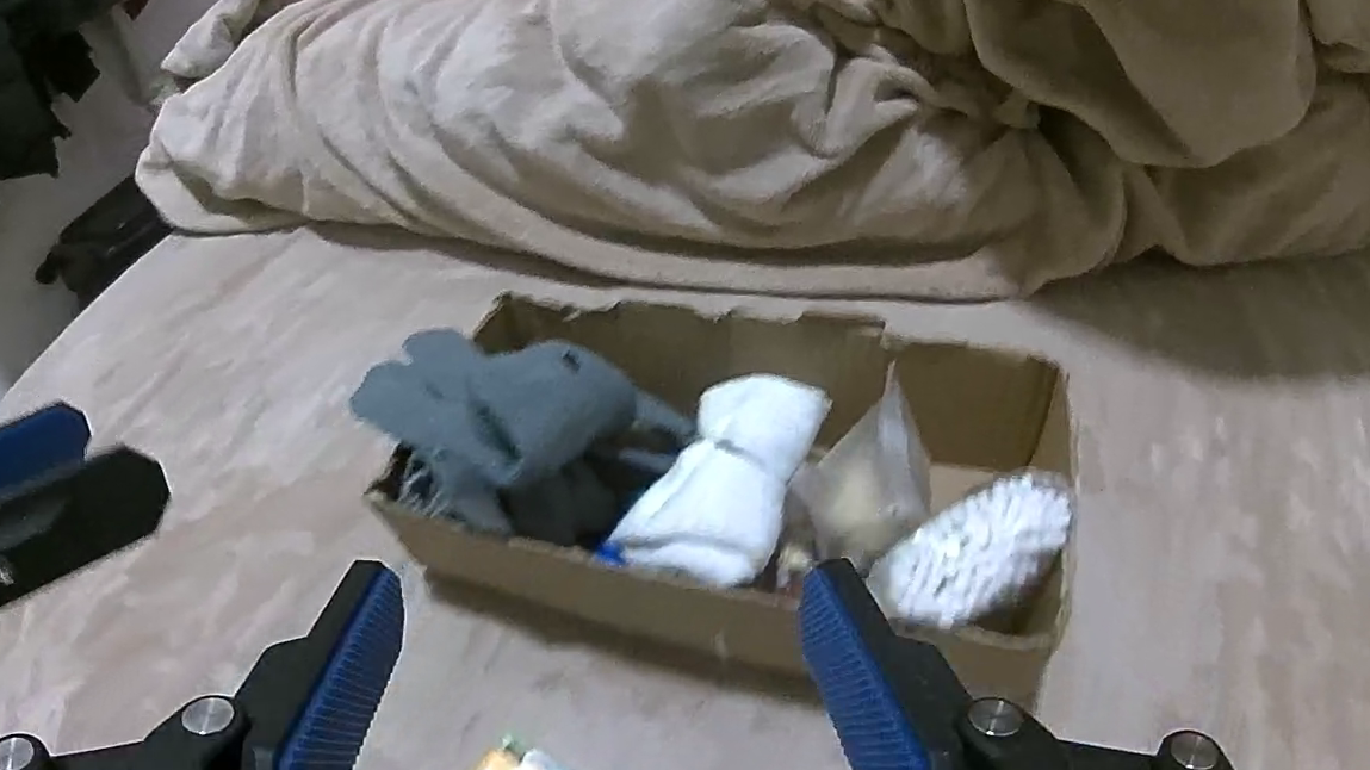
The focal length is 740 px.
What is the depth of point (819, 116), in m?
0.356
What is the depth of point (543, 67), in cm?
43.4
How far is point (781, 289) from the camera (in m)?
0.409
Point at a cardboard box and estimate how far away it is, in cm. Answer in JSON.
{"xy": [992, 410], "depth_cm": 26.9}
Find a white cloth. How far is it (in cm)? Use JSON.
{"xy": [707, 523], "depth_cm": 25.4}
